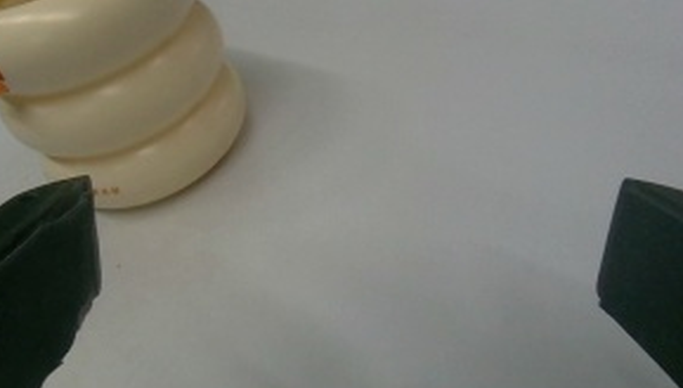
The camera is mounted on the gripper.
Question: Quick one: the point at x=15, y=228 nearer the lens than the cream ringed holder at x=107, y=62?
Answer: yes

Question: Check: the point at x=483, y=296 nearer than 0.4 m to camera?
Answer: yes

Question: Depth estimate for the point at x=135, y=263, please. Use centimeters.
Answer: The camera is separated from the point at x=135, y=263 by 21 cm.

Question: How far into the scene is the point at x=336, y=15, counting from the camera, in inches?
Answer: The depth of the point at x=336, y=15 is 13 in.

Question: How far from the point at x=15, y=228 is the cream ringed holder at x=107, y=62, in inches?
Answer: The distance of the cream ringed holder at x=107, y=62 from the point at x=15, y=228 is about 5 in.

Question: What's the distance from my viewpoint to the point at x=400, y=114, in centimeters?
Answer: The point at x=400, y=114 lies at roughly 24 cm from the camera.

